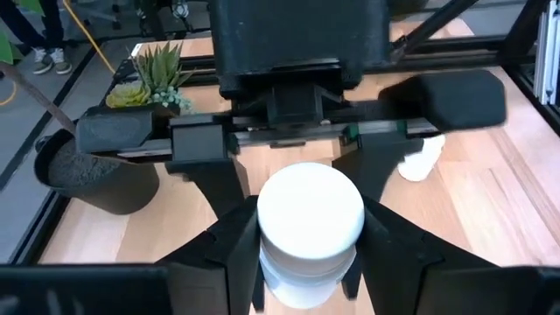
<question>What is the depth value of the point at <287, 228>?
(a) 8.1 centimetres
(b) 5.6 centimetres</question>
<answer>(a)</answer>
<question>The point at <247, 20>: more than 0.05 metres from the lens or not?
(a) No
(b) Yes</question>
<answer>(b)</answer>
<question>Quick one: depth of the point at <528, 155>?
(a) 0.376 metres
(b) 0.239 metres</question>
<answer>(a)</answer>
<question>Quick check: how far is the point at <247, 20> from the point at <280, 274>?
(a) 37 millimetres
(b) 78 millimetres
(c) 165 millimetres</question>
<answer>(b)</answer>
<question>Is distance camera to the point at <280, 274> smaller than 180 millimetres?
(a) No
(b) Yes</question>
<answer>(b)</answer>
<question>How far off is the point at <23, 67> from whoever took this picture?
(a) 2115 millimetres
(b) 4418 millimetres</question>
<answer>(a)</answer>
